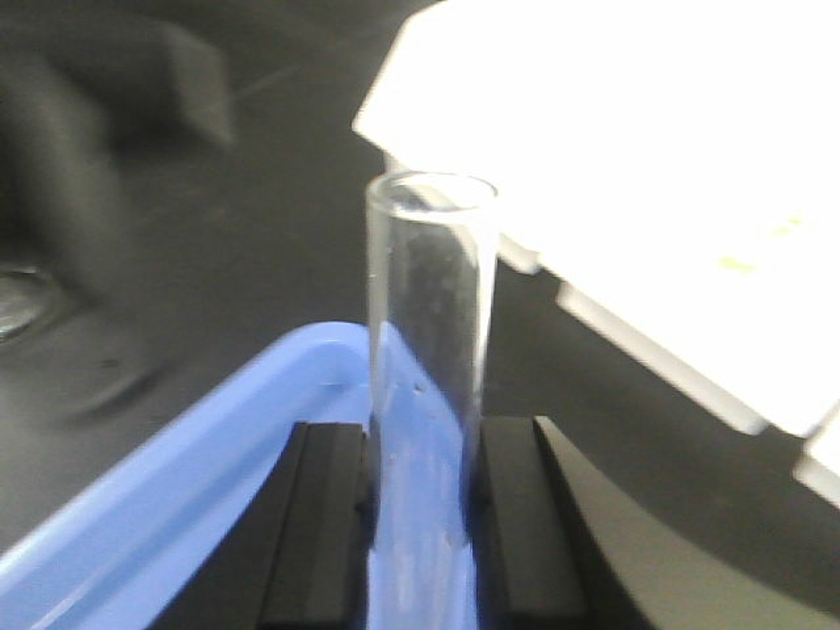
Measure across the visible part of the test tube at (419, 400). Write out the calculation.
Actual size: about 1.7 cm
Opposite edges: (373, 401), (481, 399)
Size in the image = sqrt((481 - 373)^2 + (401 - 399)^2) = 108 px
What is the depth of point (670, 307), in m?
0.347
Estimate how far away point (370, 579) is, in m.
0.105
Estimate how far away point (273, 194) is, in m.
0.488
